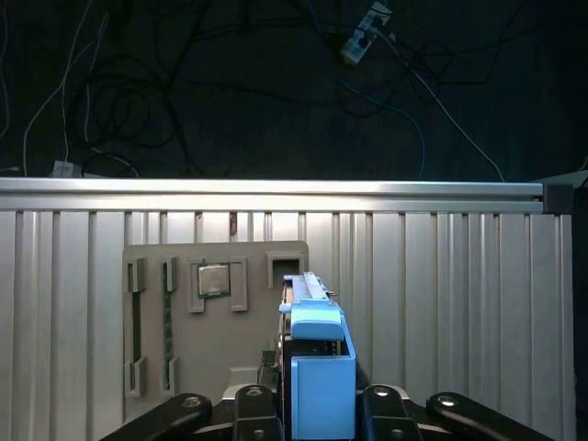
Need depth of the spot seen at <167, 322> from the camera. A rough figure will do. About 39 cm
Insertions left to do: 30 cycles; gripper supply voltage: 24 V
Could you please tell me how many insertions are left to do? There are 30 cycles of insertion left to do.
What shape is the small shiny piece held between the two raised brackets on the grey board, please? It is roughly square.
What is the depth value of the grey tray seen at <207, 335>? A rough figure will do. About 41 cm
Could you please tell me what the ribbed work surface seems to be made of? Silvery metal, possibly aluminium
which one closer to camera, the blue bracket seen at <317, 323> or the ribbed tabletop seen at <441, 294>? The blue bracket
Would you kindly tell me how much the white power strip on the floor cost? I can't tell its price from the photo.
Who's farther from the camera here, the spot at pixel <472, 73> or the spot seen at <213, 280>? The spot at pixel <472, 73>
